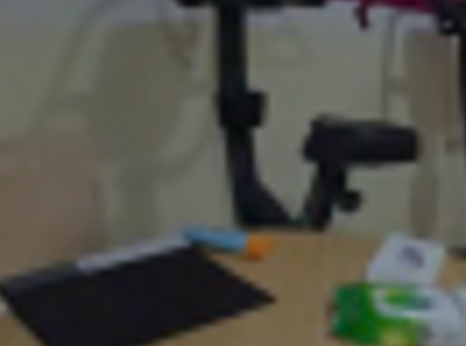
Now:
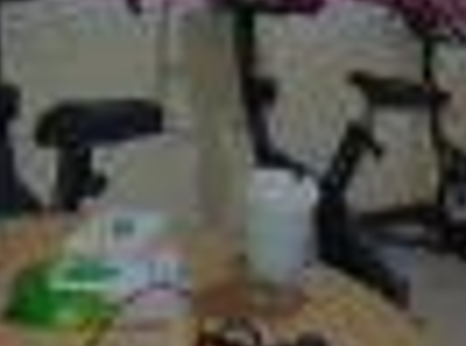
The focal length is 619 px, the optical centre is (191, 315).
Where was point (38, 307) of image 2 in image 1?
[368, 327]
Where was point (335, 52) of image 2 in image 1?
out of view
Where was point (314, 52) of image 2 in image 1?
out of view
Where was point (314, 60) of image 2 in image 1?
out of view
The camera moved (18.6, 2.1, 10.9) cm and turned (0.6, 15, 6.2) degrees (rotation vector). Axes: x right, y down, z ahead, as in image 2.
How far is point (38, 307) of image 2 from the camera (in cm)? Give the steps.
Same point in image 1: (368, 327)
Lens distortion: too large to triangulate
Depth by eye ~ 66.8 cm
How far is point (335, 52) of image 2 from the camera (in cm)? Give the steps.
Same point in image 1: out of view, so can't triangulate
Depth by eye ~ 293.4 cm
